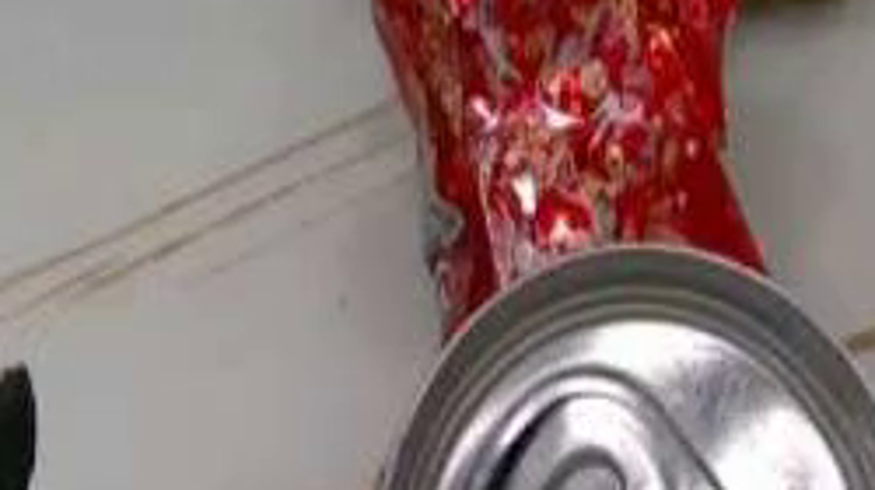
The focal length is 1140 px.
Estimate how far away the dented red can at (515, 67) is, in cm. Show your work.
True size ~ 4.8 cm
Endpoints: (401, 91), (727, 25)
Apparent size = sqrt((727 - 401)**2 + (91 - 25)**2) = 333 px
Distance = focal length * true size / apparent size = 1140 * 4.8 / 333 = 16.4 cm
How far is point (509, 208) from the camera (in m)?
0.154
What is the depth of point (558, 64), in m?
0.158
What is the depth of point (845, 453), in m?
0.109
